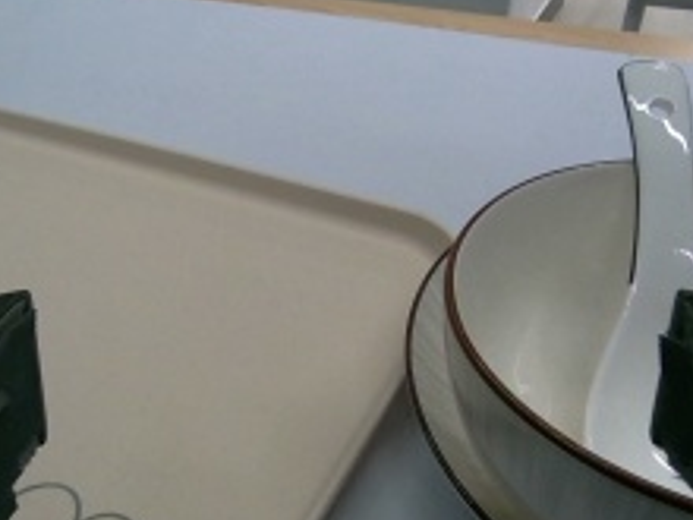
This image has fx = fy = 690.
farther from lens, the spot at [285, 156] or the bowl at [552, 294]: the spot at [285, 156]
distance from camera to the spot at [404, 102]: 395 mm
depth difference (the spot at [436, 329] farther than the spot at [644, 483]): 97 mm
